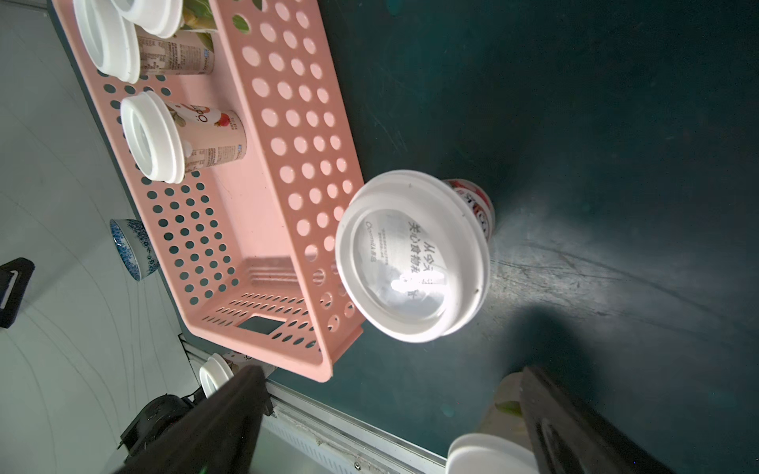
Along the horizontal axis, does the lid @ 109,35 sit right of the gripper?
no
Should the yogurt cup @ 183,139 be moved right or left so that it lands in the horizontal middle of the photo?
right
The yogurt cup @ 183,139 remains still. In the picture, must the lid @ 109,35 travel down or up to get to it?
down
